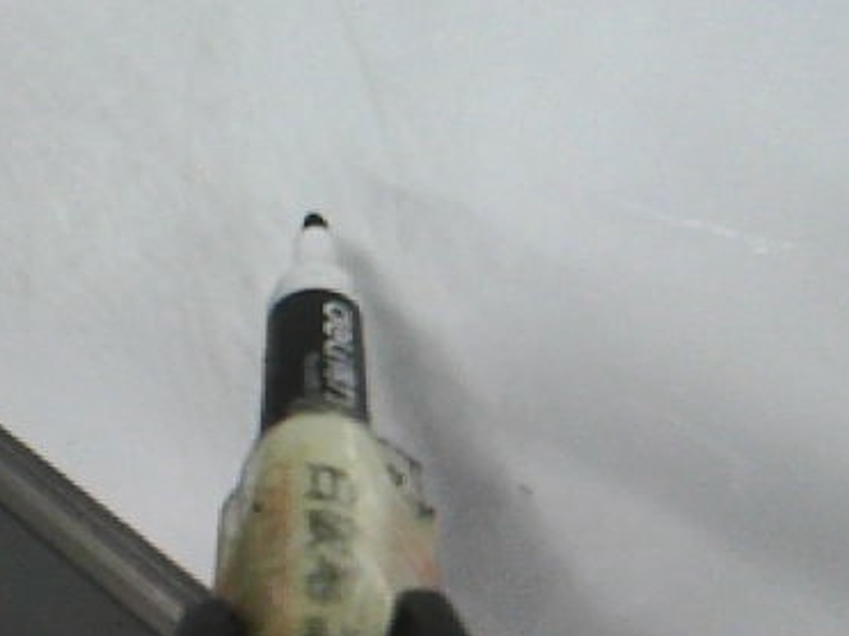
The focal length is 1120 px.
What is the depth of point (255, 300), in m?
0.222
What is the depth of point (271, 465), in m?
0.131
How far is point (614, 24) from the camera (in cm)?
16.1
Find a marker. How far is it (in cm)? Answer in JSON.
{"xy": [328, 529], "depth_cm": 12.1}
